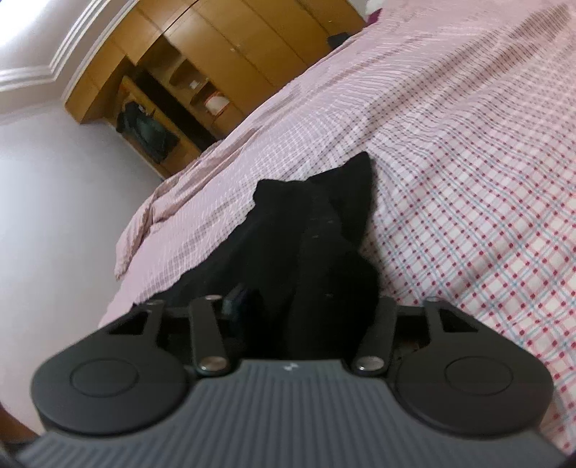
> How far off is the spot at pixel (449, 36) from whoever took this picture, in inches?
10.8 in
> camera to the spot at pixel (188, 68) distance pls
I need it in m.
2.594 m
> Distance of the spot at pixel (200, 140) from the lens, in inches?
121.6 in
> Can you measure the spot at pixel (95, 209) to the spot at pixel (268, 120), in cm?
228.8 cm
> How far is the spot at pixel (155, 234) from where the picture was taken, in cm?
93.1 cm
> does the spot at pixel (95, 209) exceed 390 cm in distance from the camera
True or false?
false
